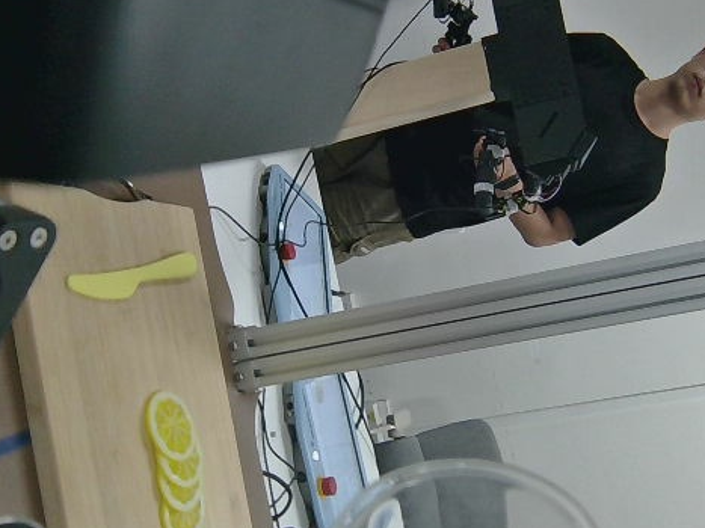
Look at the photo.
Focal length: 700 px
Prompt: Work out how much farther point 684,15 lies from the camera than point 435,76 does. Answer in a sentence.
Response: That's about 1.09 m.

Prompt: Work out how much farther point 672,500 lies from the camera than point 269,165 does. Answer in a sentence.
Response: That's about 1.19 m.

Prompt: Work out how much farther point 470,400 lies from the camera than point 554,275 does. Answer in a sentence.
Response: That's about 1.98 m.

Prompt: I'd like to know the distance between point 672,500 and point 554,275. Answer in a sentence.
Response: It comes to 2.18 m.

